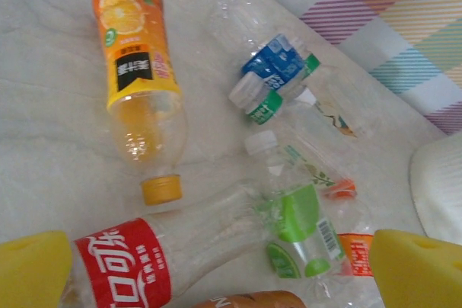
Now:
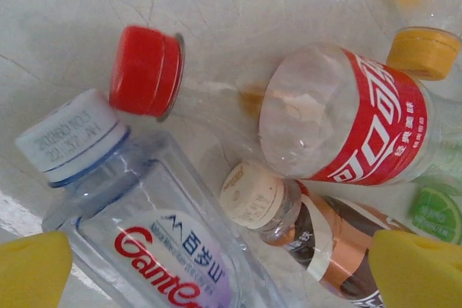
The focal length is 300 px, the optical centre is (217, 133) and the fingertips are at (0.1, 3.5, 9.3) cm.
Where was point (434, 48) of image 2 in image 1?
[163, 187]
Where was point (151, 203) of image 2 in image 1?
out of view
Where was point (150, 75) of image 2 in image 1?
out of view
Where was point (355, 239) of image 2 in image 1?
out of view
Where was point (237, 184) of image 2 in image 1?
out of view
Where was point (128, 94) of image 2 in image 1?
out of view
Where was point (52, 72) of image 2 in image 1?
out of view
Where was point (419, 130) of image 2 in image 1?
[157, 257]
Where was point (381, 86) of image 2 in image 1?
[110, 252]
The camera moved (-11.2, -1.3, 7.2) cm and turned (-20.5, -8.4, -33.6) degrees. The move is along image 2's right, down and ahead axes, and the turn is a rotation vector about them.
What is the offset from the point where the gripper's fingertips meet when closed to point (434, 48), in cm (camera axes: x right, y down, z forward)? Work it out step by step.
In image 1: (163, 187)
Lens distortion: small
Corrected for the turn = (163, 187) rotated by (20.5, 8.4, 33.6) degrees = (215, 58)
Disparity in x = 215 - 434 = -219 px
Pixels from centre = 215 - 217 = -2 px
Depth = (focal length * move right - pixels from centre * move ahead) / disparity = (300 * (-11.2) - (-2) * 7.2) / (-219) = (-3360 - (-14.4)) / (-219) = -3345.6 / (-219) = 15.3 cm
Right of the camera ≈ 11.3 cm
Down from the camera ≈ -4.4 cm
Offset = (right, down, depth) - fingertips = (11.3, -4.4, 15.3) - (0.1, 3.5, 9.3) = (11.2, -7.9, 6.0) cm
Between the fingers? no
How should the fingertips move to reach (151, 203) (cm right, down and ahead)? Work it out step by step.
In image 1: out of view, so can't triangulate
Depth by eye ≈ 9.7 cm
Right of the camera = (x - centre x) * depth / focal length = (151 - 217) * 9.7 / 300 = -2.1 cm
Down from the camera = (y - centre y) * depth / focal length = (203 - 133) * 9.7 / 300 = 2.3 cm
Offset = (right, down, depth) - fingertips = (-2.1, 2.3, 9.7) - (0.1, 3.5, 9.3) = (-2.2, -1.2, 0.4) cm
Between the fingers? maybe
